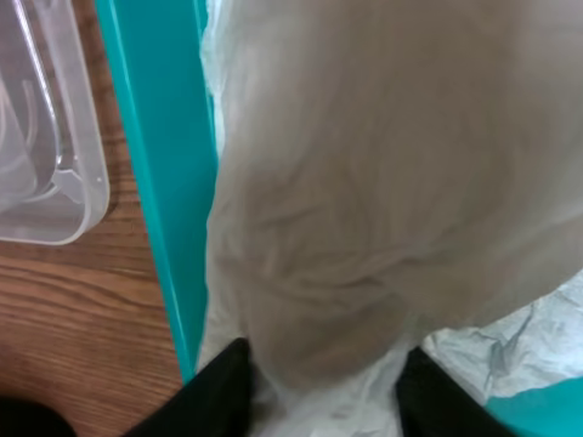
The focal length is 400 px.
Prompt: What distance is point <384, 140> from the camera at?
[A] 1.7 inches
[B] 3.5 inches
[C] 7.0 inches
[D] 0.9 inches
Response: [B]

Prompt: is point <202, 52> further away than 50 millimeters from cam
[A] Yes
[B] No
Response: [A]

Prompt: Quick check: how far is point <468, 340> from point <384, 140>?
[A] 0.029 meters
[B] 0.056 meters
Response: [B]

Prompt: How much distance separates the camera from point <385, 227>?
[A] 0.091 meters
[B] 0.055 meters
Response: [A]

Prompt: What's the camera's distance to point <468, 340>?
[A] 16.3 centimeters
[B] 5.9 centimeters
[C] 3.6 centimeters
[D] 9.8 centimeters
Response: [D]

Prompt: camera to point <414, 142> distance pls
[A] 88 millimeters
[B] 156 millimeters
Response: [A]

